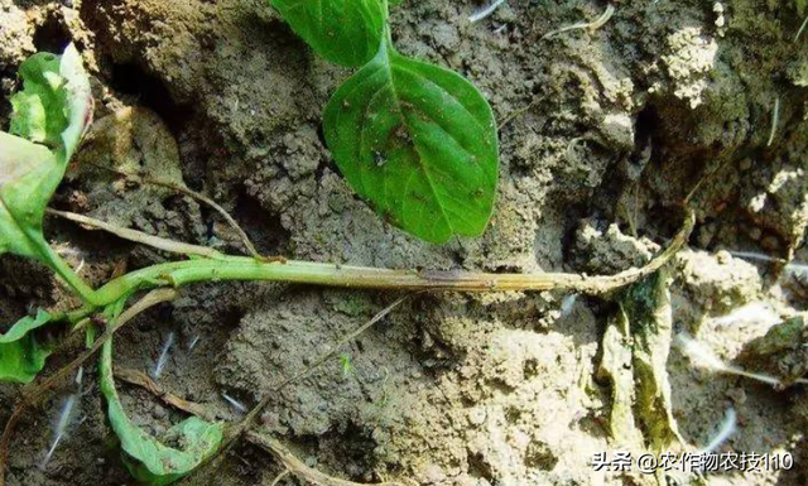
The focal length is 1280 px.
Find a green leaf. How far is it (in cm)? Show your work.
Location: (417, 147)
Edges: (359, 71), (482, 230)
Span in the image = sqrt((482 - 359)^2 + (230 - 71)^2) = 201 px
Real span: about 2.9 cm
Depth = focal length * real span / span in the image = 1280 * 2.9 / 201 = 18.5 cm
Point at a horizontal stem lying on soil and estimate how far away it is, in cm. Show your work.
Location: (370, 277)
Edges: (92, 297), (683, 241)
Span in the image = sqrt((683 - 92)^2 + (297 - 241)^2) = 594 px
Real span: about 8.9 cm
Depth = focal length * real span / span in the image = 1280 * 8.9 / 594 = 19.2 cm
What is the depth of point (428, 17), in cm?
20.4
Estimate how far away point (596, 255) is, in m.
0.209
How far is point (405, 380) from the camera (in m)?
0.194
